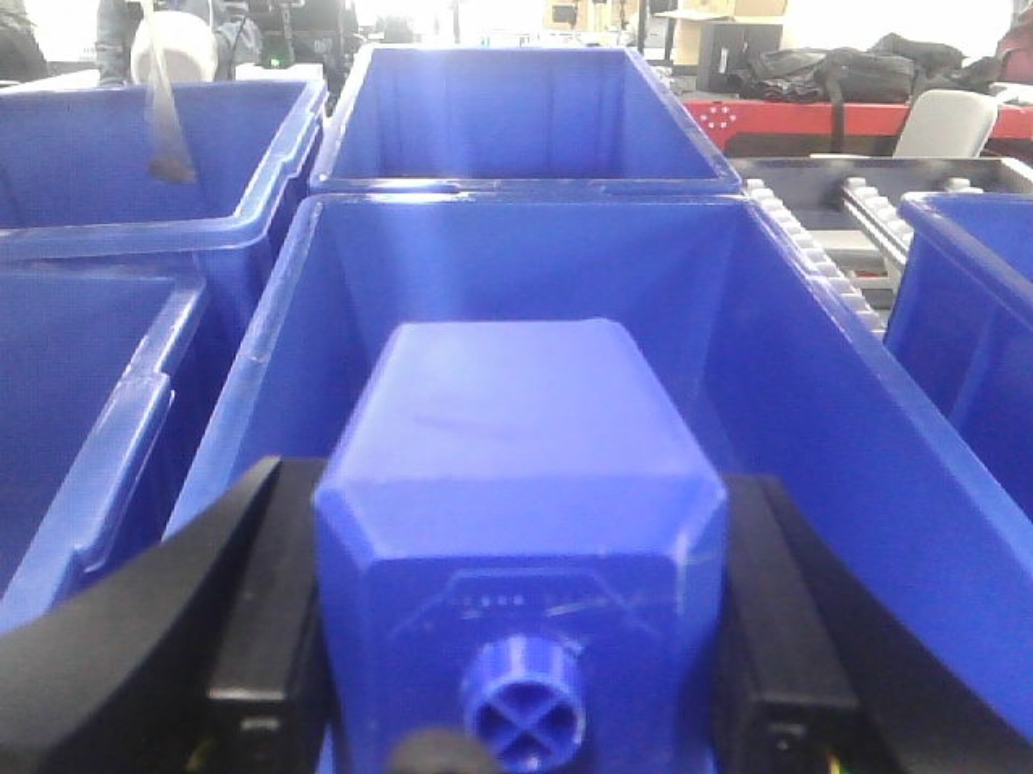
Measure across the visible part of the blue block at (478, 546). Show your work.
Real size ~ 4.0 cm
Edge pixels: (318, 546), (722, 546)
Size in pixels = 722 - 318 = 404 px
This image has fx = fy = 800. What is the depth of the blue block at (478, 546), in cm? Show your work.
Distance from the camera = focal length * real size / size in pixels = 800 * 4.0 / 404 = 7.9 cm
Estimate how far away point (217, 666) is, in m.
0.080
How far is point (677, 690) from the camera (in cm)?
8.2
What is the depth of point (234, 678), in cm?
7.9
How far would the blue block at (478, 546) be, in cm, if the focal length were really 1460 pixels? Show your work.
Distance from the camera = focal length * real size / size in pixels = 1460 * 4.0 / 404 = 14.5 cm
